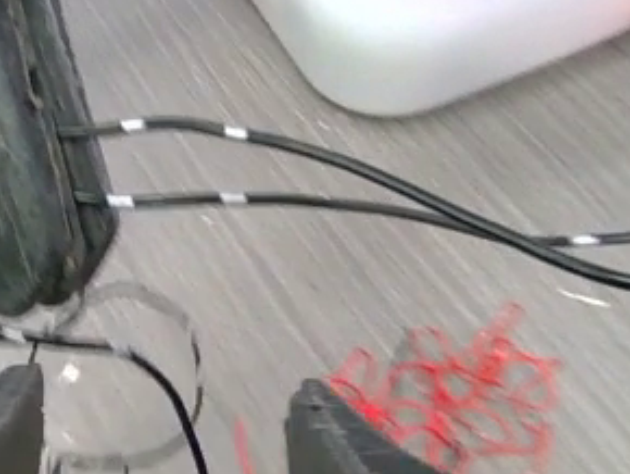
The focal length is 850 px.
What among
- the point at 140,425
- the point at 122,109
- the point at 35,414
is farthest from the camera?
the point at 122,109

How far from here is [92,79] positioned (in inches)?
22.76

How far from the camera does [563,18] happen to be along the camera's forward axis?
0.529 meters

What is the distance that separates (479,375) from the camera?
1.558 ft

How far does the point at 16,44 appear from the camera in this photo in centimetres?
9.9

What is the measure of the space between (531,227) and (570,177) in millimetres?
45

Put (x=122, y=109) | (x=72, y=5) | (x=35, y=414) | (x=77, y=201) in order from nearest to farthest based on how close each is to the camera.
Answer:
1. (x=77, y=201)
2. (x=35, y=414)
3. (x=122, y=109)
4. (x=72, y=5)

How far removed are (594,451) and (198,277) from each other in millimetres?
232

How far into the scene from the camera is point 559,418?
46.4cm

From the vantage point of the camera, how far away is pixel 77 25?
0.605 metres

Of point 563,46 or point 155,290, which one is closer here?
point 155,290

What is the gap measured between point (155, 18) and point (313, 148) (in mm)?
173

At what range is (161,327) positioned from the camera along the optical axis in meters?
0.482

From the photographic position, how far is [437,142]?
0.557 metres

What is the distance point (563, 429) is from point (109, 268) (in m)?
0.267

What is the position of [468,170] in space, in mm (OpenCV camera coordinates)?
(91, -40, 547)

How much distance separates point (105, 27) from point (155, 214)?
16.7 cm

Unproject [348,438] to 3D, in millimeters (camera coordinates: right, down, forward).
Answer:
(4, 26, 112)

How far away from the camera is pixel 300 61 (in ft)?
1.818

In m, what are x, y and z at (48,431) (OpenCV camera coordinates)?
(-0.146, 0.107, 0.447)

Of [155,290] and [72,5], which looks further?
[72,5]

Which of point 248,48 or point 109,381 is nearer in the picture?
point 109,381

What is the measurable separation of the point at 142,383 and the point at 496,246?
0.220 meters
